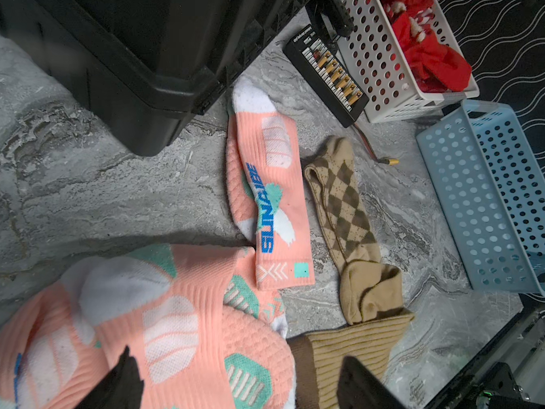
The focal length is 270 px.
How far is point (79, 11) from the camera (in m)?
0.146
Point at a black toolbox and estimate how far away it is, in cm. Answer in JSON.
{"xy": [146, 55], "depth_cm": 14.9}
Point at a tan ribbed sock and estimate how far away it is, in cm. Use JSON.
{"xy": [366, 341], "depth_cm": 30.6}
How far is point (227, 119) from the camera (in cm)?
31.5
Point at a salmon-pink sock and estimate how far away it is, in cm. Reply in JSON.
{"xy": [266, 134], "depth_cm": 30.2}
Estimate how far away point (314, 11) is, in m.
0.432
